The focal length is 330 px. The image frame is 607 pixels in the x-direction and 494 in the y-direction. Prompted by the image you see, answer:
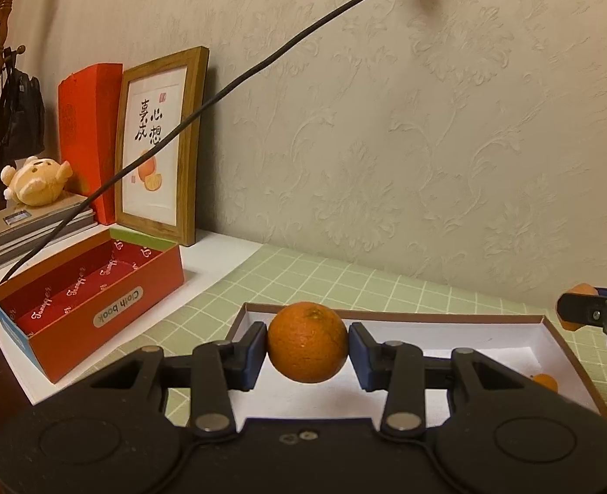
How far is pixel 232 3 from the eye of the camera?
0.436 m

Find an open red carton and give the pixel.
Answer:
(86, 301)

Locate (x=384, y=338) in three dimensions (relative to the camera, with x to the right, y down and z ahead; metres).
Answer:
(0.081, 0.092, 0.310)

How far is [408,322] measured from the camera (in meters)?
0.302

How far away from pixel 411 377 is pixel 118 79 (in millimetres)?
768

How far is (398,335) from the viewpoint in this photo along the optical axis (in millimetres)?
308

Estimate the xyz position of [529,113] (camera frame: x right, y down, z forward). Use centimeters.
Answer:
(29.1, -17.5, 31.9)

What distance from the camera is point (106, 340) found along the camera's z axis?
11.97 inches

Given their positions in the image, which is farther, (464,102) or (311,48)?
(311,48)

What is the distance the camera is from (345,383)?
27.6cm

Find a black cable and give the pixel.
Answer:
[247,74]

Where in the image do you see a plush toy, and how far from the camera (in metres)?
[36, 179], 0.535 metres

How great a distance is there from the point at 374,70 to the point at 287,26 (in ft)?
0.521

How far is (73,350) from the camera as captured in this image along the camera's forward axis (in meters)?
0.260

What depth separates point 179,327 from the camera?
13.46 inches

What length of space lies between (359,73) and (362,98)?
1.47 inches

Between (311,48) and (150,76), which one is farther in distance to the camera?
(150,76)

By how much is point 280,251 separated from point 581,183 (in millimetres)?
468

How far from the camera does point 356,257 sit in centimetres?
51.1

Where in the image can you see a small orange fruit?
[544,381]

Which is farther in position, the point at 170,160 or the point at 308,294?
the point at 170,160

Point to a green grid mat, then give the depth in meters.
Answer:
(317, 279), 0.439 meters
